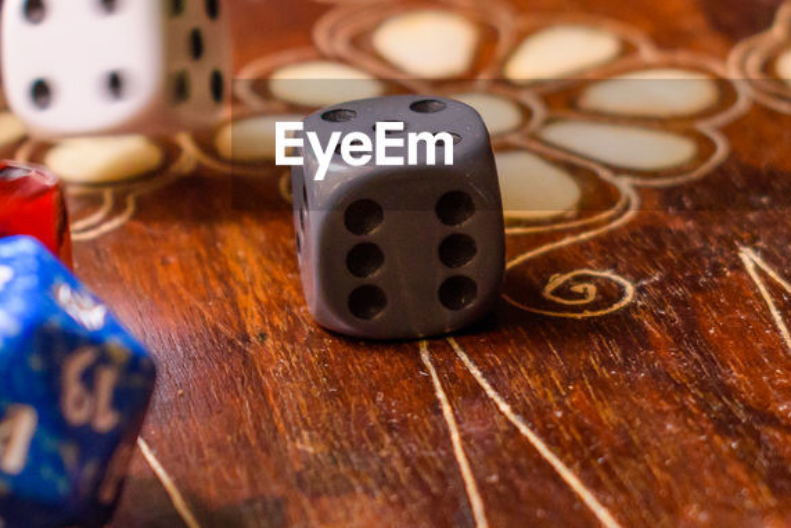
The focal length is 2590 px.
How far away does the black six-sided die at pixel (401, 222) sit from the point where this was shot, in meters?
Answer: I'd say 0.191 m.
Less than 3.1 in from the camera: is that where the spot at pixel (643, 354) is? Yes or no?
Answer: No
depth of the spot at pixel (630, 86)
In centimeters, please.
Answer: It's roughly 23.2 cm from the lens.
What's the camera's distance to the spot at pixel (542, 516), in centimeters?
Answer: 18.1 cm, roughly.
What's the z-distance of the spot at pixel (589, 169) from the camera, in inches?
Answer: Its depth is about 8.6 in.
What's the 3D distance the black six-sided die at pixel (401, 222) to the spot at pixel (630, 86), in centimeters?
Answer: Estimated: 4.7 cm.
